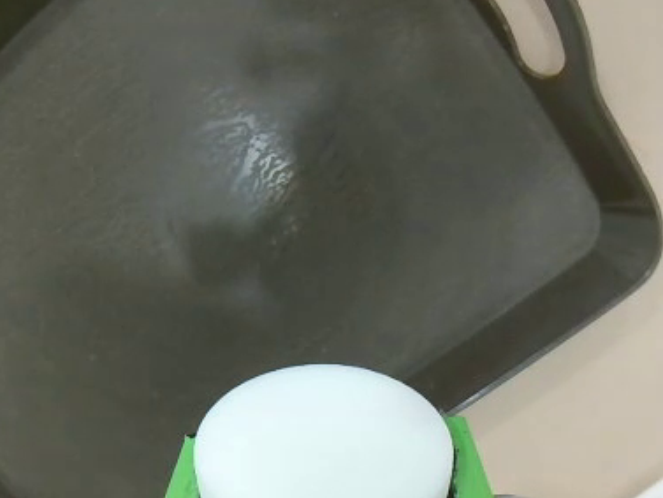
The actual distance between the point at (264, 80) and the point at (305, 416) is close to 18.8cm.
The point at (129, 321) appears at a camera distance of 29.9cm.
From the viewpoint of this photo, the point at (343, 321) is 29.9cm away.
